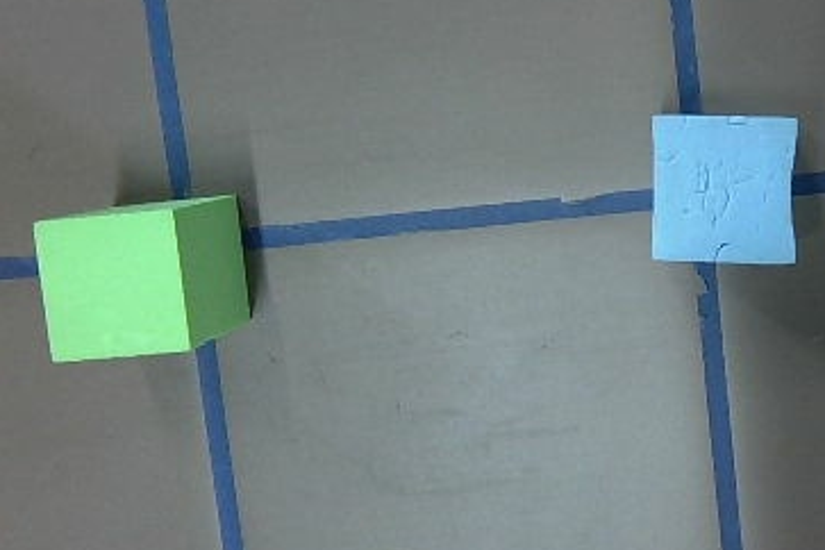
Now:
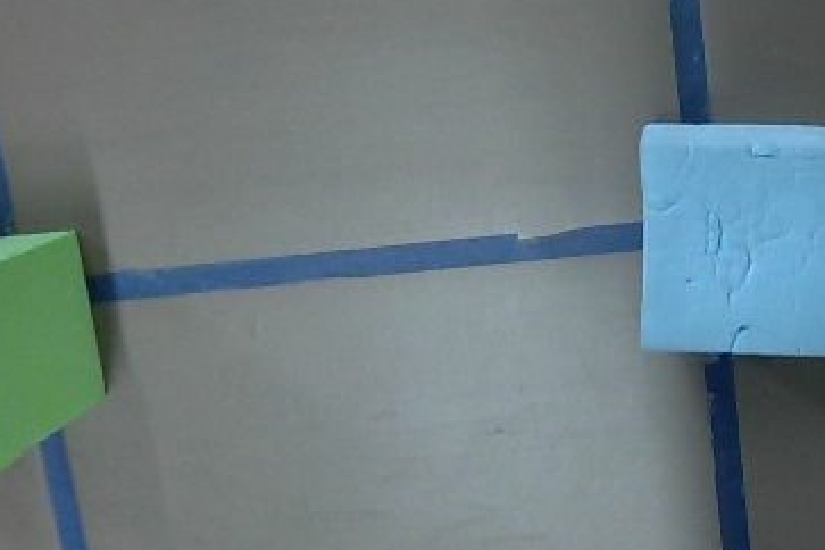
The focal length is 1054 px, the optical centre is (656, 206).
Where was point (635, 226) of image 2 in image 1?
[647, 188]
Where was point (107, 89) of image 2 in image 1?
[266, 91]
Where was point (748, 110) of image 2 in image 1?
[729, 106]
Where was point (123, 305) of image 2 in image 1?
[267, 251]
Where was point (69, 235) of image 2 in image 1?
[231, 197]
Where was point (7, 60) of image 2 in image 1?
[194, 69]
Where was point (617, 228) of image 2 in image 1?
[633, 193]
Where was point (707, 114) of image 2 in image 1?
[699, 108]
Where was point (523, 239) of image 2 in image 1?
[565, 202]
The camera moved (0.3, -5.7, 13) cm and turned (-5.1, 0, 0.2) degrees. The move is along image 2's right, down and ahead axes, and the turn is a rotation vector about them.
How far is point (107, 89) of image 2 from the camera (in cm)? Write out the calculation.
Match in image 1: (266, 91)
Lens distortion: small
Corrected for the turn = (266, 91) rotated by (5.1, 0, -0.2) degrees = (260, -4)
Parallax in x = 260 - 107 = 153 px
Pixels from centre = 260 - 656 = -396 px
Depth = (focal length · move right - pixels from centre · move ahead) / parallax = (1054 · 0.3 - (-396) · 13) / 153 = (316.2 - (-5148)) / 153 = 5464.2 / 153 = 35.7 cm
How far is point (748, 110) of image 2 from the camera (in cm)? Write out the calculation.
Match in image 1: (729, 106)
Lens distortion: small
Corrected for the turn = (729, 106) rotated by (5.1, 0, -0.2) degrees = (729, 10)
Parallax in y = 10 - 110 = -100 px
Pixels from centre = 10 - 206 = -196 px
Depth = (focal length · move down - pixels from centre · move ahead) / parallax = (1054 · (-5.7) - (-196) · 13) / (-100) = (-6007.8 - (-2548)) / (-100) = -3459.8 / (-100) = 34.6 cm
